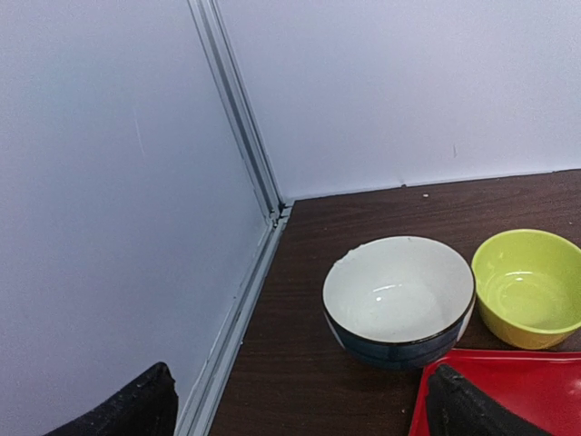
Where in the image do you see the white bowl, and how far from the camera (in cm)?
=> (398, 289), 25 cm
Ranking the spot at pixel (264, 34) and the green bowl by distance from the camera, which comes out farther?
=> the spot at pixel (264, 34)
